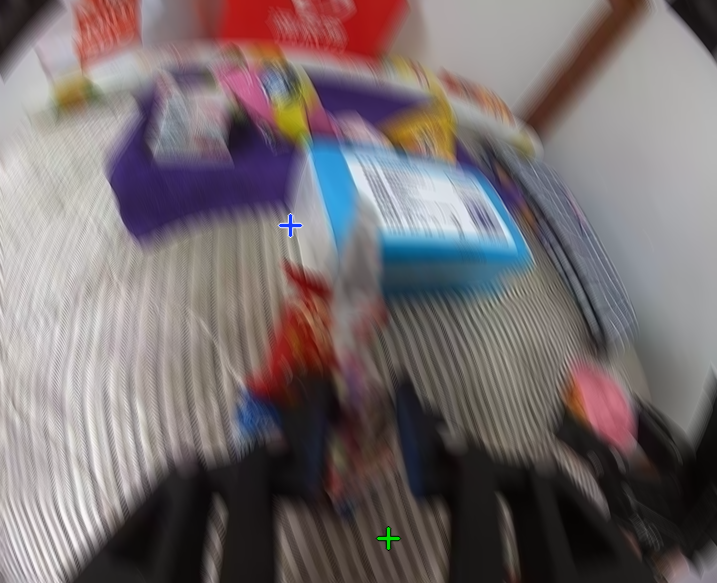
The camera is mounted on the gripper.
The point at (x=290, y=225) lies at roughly 8 in from the camera.
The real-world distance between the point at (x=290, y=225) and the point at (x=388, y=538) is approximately 8 in.
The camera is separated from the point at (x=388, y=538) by 5 in.
